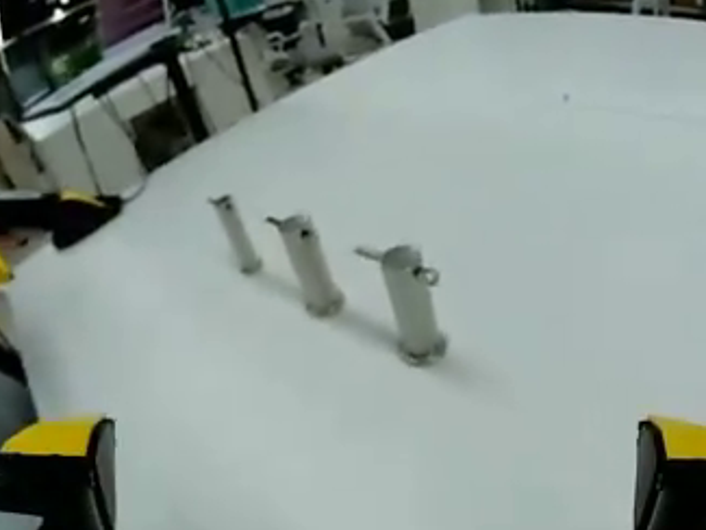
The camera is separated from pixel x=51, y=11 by 391.9 centimetres.
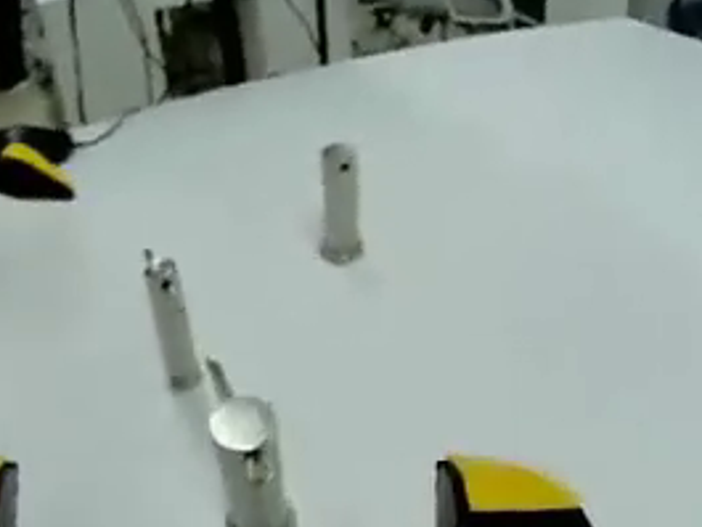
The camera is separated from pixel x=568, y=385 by 24.3 centimetres.
